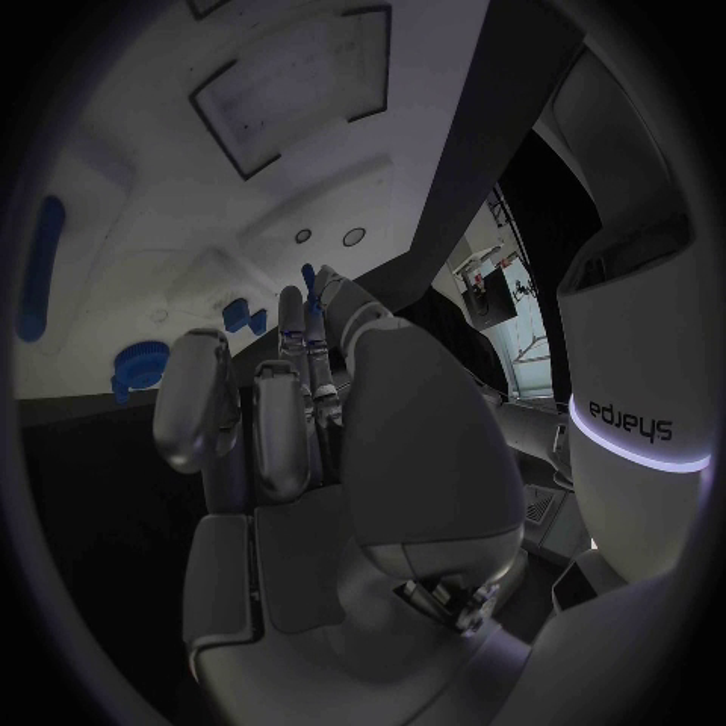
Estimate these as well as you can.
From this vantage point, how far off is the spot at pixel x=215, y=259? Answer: around 11.2 centimetres
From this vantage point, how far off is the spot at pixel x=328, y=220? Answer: around 13.6 centimetres
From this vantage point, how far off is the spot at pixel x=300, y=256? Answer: around 16.1 centimetres
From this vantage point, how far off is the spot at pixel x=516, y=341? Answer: around 278.6 centimetres
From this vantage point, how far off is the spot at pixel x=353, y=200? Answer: around 12.8 centimetres
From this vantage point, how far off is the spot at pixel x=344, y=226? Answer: around 15.1 centimetres
